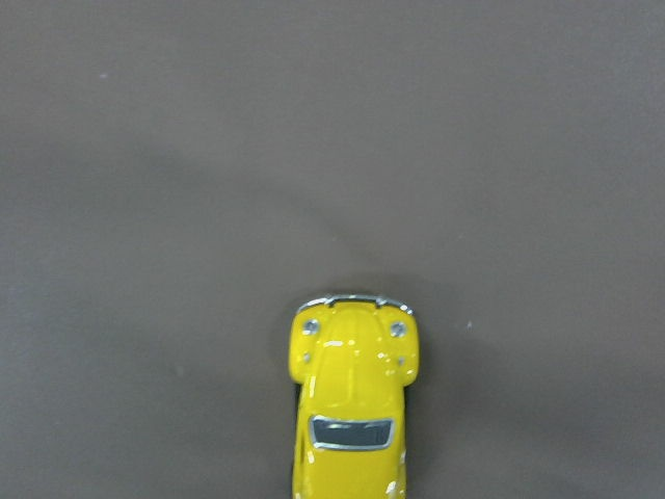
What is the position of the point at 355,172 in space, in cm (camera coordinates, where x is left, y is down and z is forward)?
(-0.9, -2.9, 17.7)

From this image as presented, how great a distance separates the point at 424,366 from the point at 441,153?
91 millimetres

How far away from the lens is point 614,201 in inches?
7.04

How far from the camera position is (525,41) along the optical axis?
0.160m

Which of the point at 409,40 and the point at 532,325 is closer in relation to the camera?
the point at 409,40

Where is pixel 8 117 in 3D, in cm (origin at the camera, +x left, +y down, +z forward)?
(11.6, -4.8, 17.3)

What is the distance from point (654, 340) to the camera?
0.655 ft

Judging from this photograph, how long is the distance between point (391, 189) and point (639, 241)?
9.8 cm

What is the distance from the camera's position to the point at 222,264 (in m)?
0.191

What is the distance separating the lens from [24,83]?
0.168 m

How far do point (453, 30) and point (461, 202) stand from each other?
5.9 cm

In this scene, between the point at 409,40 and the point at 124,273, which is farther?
the point at 124,273

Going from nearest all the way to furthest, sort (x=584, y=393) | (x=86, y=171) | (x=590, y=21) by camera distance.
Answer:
(x=590, y=21) → (x=86, y=171) → (x=584, y=393)

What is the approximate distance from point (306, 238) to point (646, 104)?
5.10 inches

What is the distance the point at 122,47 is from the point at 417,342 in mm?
151

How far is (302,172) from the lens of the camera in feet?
0.581

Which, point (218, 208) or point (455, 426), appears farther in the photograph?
point (455, 426)

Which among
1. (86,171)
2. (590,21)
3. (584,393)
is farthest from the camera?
(584,393)

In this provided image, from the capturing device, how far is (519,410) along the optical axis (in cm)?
21.4

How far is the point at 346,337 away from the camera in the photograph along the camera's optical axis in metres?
0.182

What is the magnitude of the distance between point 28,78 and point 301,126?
97 millimetres

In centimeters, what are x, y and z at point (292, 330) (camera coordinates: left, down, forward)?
(1.6, 3.1, 19.2)

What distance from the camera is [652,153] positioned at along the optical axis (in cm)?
17.2
